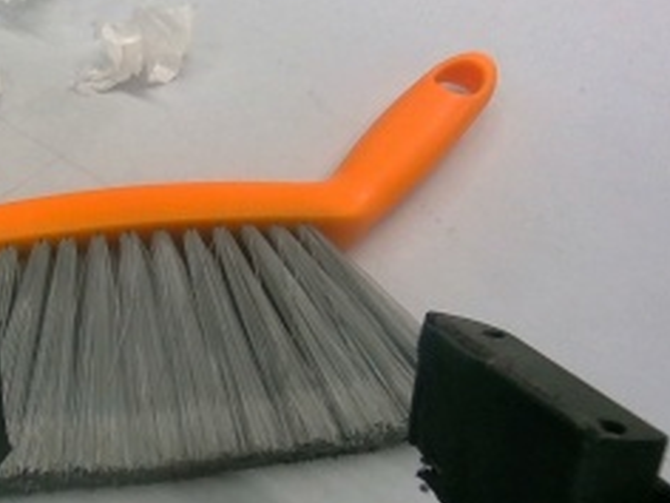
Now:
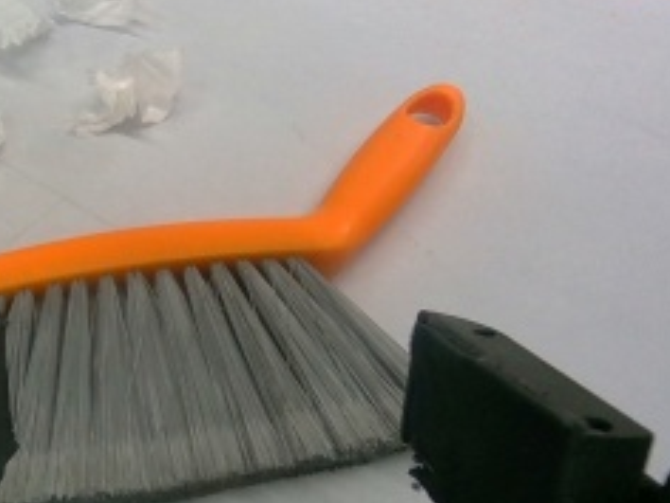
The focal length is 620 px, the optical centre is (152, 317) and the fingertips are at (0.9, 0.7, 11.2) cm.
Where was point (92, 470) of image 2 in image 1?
[69, 443]
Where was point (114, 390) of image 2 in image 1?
[99, 358]
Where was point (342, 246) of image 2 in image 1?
[358, 216]
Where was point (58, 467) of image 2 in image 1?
[31, 438]
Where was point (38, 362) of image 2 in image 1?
[18, 324]
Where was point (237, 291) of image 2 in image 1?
[240, 258]
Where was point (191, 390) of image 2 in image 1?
[184, 361]
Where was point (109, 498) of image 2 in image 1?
[86, 475]
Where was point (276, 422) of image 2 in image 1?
[276, 400]
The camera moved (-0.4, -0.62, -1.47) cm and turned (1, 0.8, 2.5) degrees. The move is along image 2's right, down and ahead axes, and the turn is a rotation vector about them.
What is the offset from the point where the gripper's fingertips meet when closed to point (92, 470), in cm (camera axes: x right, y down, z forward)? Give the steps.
Match in image 1: (69, 443)
Lens distortion: small
Corrected for the turn = (69, 443) rotated by (-1, -0.8, -2.5) degrees = (66, 458)
Shift in x = 66 - 92 = -26 px
Pixels from centre = 66 - 152 = -86 px
Depth = (focal length * move right - pixels from centre * move ahead) / shift = (620 * (-0.4) - (-86) * (-1.47)) / (-26) = (-248 - 126.42) / (-26) = -374.42 / (-26) = 14.4 cm
Right of the camera = (x - centre x) * depth / focal length = (92 - 152) * 14.4 / 620 = -1.4 cm
Down from the camera = (y - centre y) * depth / focal length = (470 - 317) * 14.4 / 620 = 3.6 cm
From the fingertips = (right, down, depth) - fingertips = (-1.4, 3.6, 14.4) - (0.9, 0.7, 11.2) = (-2.3, 2.9, 3.2) cm
Would the fingertips close on that exact spot? no
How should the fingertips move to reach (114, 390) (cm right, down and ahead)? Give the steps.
Match in image 1: (99, 358)
Lens distortion: small
Corrected for the turn = (99, 358) rotated by (-1, -0.8, -2.5) degrees = (92, 371)
Shift in x = 92 - 114 = -22 px
Pixels from centre = 92 - 152 = -60 px
Depth = (focal length * move right - pixels from centre * move ahead) / shift = (620 * (-0.4) - (-60) * (-1.47)) / (-22) = (-248 - 88.2) / (-22) = -336.2 / (-22) = 15.3 cm
Right of the camera = (x - centre x) * depth / focal length = (114 - 152) * 15.3 / 620 = -0.9 cm
Down from the camera = (y - centre y) * depth / focal length = (390 - 317) * 15.3 / 620 = 1.8 cm
From the fingertips = (right, down, depth) - fingertips = (-0.9, 1.8, 15.3) - (0.9, 0.7, 11.2) = (-1.8, 1.1, 4.1) cm
Would the fingertips close on that exact spot? no
